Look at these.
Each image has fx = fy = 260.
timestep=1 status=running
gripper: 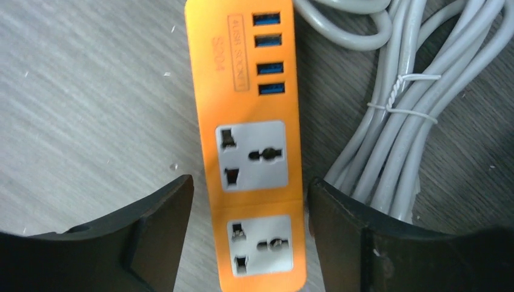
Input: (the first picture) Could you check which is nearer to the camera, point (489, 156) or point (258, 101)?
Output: Point (258, 101).
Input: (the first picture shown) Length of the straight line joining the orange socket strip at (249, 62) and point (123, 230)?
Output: 8.1 cm.
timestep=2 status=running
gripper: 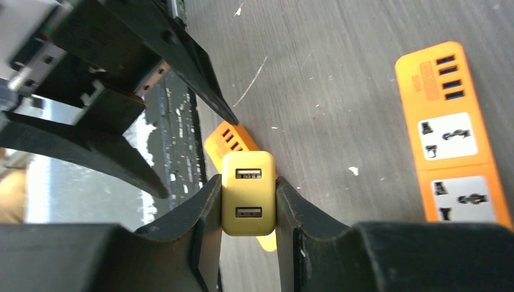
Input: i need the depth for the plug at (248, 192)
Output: 12.2 cm.
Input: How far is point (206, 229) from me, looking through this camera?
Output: 8.4 cm.
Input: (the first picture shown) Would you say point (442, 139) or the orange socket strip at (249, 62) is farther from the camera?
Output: Point (442, 139).
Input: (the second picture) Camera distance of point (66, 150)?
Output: 18.3 cm.
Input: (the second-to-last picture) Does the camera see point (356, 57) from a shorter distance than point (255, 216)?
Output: Nope.
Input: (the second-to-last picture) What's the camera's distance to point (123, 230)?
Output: 7.3 cm.
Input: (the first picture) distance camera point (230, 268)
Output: 13.5 cm.
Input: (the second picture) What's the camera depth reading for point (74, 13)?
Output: 14.7 cm.
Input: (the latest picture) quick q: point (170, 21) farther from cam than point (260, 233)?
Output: Yep.
